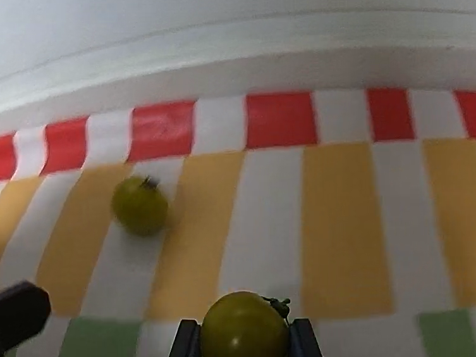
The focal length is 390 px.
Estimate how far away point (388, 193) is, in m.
0.18
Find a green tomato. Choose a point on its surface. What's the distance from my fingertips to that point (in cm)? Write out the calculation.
Where the fingertips would meet: pixel (248, 333), depth ≈ 12.9 cm
Green tomato: pixel (243, 345), depth ≈ 10.3 cm
Forward = object depth - fingertip depth = 10.3 - 12.9 = -2.6 cm
Right of the fingertips ≈ -0.1 cm
Down from the fingertips ≈ -0.4 cm
Total distance = √(forward² + right² + down²) = √((-2.6)² + (-0.1)² + (-0.4)²) = 2.6 cm
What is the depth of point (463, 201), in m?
0.17
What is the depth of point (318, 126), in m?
0.22
